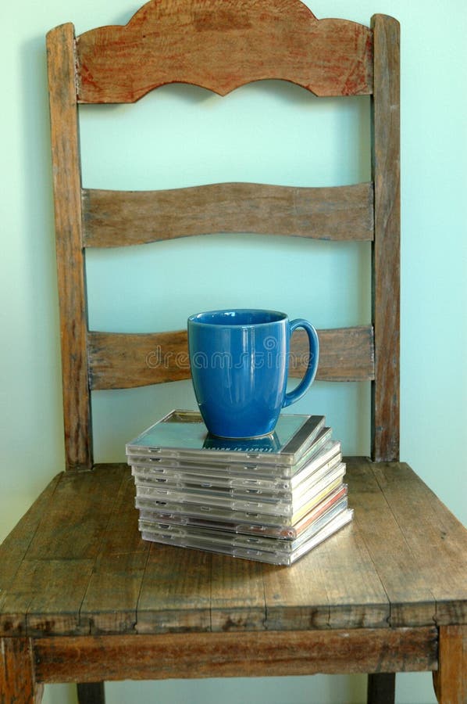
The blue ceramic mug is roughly 11cm across.
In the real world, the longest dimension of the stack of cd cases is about 18cm.
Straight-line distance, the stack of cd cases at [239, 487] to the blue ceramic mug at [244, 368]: 10cm.
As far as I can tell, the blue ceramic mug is 103cm from the camera.
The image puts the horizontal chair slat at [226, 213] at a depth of 119cm.
